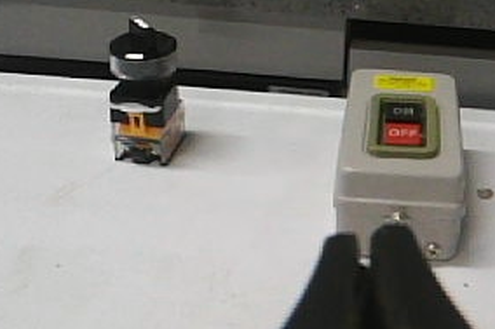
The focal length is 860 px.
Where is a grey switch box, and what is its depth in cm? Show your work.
Location: (403, 169)
Opposite edges: (338, 160), (464, 168)
Size in the image = sqrt((464 - 338)^2 + (168 - 160)^2) = 126 px
True size ≈ 5.6 cm
Distance = focal length * true size / size in the image = 860 * 5.6 / 126 = 38.2 cm
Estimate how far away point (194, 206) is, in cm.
42.7
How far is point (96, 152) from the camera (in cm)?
46.6
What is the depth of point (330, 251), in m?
0.102
